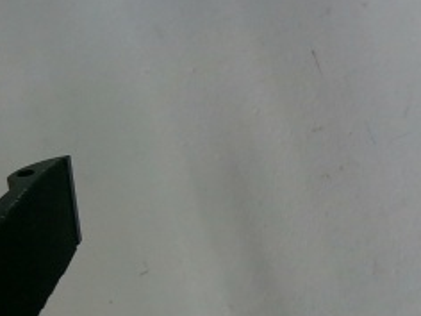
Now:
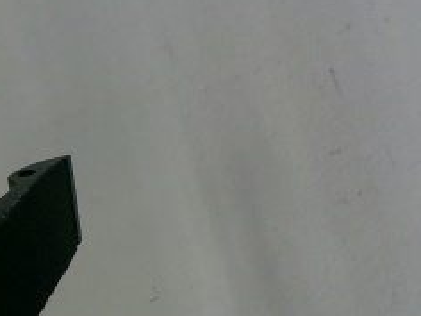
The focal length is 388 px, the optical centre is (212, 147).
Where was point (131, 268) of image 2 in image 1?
[122, 243]
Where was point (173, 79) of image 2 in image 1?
[163, 61]
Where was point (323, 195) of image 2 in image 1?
[307, 170]
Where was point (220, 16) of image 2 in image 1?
[207, 1]
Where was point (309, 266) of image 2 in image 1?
[294, 239]
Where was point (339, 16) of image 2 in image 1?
[320, 1]
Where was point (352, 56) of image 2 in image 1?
[332, 38]
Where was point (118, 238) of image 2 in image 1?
[110, 214]
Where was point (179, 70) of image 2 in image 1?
[168, 52]
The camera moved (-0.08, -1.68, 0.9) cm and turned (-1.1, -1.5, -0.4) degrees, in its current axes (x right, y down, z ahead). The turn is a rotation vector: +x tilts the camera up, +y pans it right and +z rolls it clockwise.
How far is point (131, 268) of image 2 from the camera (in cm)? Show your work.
Match in image 1: (122, 243)
Lens distortion: small
Without the rotation = (122, 243) rotated by (1.1, 1.5, 0.4) degrees = (132, 234)
Shift in y = 234 - 268 = -34 px
Pixels from centre = 234 - 147 = 87 px
Depth = (focal length * move down - pixels from centre * move ahead) / shift = (388 * (-1.68) - 87 * 0.9) / (-34) = (-651.84 - 78.3) / (-34) = -730.14 / (-34) = 21.5 cm
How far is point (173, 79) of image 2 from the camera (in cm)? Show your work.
Match in image 1: (163, 61)
Lens distortion: small
Without the rotation = (163, 61) rotated by (1.1, 1.5, 0.4) degrees = (174, 53)
Shift in y = 53 - 79 = -26 px
Pixels from centre = 53 - 147 = -94 px
Depth = (focal length * move down - pixels from centre * move ahead) / shift = (388 * (-1.68) - (-94) * 0.9) / (-26) = (-651.84 - (-84.6)) / (-26) = -567.24 / (-26) = 21.8 cm
